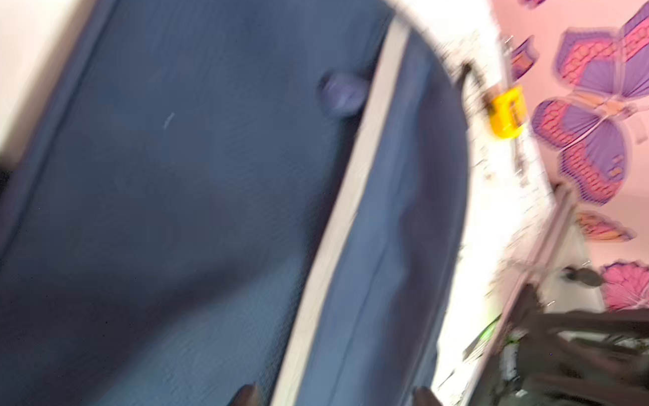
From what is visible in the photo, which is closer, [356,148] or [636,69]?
[356,148]

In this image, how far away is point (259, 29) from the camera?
130 mm

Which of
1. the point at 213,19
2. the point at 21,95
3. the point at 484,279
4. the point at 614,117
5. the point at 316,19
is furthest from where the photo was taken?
the point at 614,117

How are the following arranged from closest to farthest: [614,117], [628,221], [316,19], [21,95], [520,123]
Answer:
[21,95]
[316,19]
[520,123]
[614,117]
[628,221]

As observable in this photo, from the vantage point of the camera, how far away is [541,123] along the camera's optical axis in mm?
532

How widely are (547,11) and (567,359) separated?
1.479 ft

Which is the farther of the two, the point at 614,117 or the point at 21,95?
the point at 614,117

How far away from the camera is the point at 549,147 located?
54.2 centimetres

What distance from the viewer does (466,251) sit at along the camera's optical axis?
0.368 m

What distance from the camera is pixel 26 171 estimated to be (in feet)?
0.312

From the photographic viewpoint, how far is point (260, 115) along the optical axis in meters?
0.128

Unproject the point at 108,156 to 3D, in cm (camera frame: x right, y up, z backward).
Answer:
(-6.5, 1.3, -10.4)

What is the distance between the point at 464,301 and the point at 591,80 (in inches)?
13.87

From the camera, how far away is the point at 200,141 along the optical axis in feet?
0.385

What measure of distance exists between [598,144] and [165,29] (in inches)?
23.60

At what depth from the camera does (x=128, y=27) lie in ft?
0.359

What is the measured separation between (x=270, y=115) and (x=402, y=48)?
0.072 m

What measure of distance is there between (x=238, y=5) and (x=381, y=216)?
9.6 centimetres

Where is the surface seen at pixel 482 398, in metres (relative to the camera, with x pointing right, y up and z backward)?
(0.174, -0.201, -0.355)

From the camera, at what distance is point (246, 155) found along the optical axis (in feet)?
0.413

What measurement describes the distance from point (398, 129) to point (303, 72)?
4.8 cm

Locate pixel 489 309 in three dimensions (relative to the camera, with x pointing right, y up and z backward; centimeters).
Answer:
(19.6, -11.9, -38.9)
